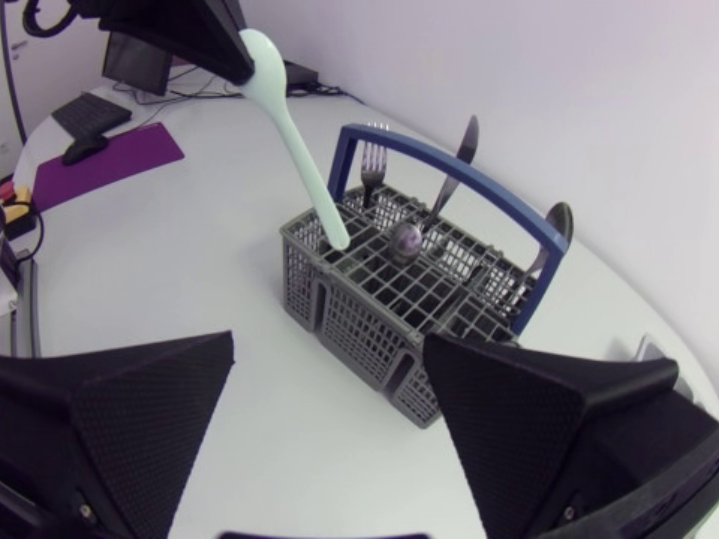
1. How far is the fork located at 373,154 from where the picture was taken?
Roughly 12.1 in.
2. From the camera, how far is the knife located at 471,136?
Roughly 11.3 in.
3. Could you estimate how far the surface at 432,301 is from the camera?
Roughly 10.9 in.
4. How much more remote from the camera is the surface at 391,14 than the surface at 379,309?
Roughly 17.9 in.
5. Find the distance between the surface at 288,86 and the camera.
Roughly 36.6 in.
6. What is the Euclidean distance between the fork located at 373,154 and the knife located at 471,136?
Roughly 3.7 in.
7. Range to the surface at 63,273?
Roughly 13.7 in.
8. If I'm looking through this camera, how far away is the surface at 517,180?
Roughly 26.9 in.
